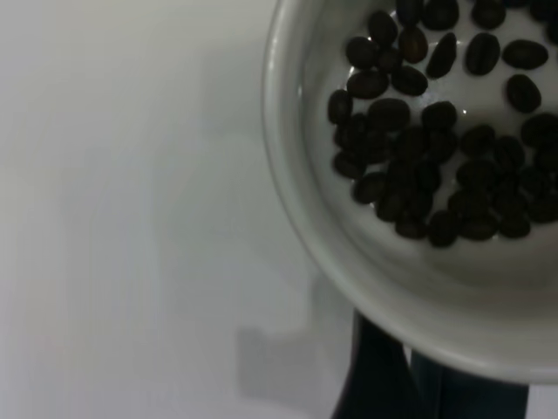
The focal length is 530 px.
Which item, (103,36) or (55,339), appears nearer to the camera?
(103,36)

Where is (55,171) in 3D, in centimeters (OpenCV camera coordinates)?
(-8.9, -1.7, 20.8)

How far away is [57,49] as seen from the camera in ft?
0.661

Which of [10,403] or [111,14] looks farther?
[10,403]

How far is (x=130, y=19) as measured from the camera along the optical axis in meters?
0.193

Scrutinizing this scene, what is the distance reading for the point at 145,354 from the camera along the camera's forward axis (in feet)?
0.686

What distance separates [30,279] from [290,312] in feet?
0.349

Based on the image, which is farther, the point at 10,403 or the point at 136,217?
the point at 10,403

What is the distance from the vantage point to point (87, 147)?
0.204 metres

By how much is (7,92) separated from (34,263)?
67 mm

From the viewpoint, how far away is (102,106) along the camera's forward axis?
0.200 m

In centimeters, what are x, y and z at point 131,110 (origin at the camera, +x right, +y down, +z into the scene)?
(-5.7, -3.9, 19.8)

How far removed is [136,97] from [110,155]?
0.080 feet

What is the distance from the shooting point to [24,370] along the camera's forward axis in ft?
0.729

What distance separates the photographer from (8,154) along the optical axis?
0.211 meters

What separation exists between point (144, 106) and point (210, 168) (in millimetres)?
33

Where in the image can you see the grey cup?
[418,289]

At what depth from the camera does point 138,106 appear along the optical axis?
19.7 centimetres
